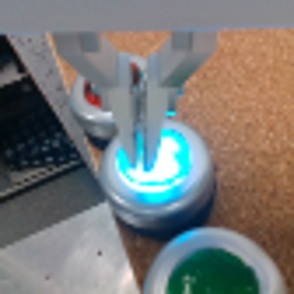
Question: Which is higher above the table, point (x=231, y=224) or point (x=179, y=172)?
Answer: point (x=179, y=172)

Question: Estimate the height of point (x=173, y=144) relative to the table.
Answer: approximately 4.3 centimetres

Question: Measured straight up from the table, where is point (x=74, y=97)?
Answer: approximately 3.8 centimetres

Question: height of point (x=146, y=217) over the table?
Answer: approximately 3.1 centimetres

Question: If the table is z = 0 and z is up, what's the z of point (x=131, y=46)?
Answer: approximately 0.0 centimetres

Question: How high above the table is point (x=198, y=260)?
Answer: approximately 4.2 centimetres

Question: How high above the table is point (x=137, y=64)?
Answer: approximately 3.9 centimetres

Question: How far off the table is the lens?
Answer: approximately 21.1 centimetres

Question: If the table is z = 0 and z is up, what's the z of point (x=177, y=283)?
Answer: approximately 4.2 centimetres

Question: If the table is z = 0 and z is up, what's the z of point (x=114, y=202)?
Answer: approximately 3.3 centimetres

